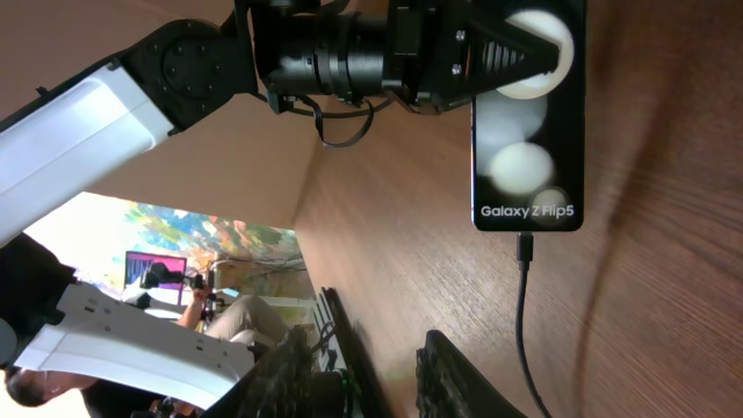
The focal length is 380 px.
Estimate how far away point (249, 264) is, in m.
2.582
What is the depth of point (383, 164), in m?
0.571
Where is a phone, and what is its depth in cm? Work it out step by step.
Position in the image: (527, 114)
Endpoints: (473, 115), (583, 115)
Span in pixels = 583 - 473 = 110 px
Actual span: about 6.9 cm
Distance from the camera = focal length * actual span / span in pixels = 380 * 6.9 / 110 = 23.8 cm
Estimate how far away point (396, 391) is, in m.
0.436
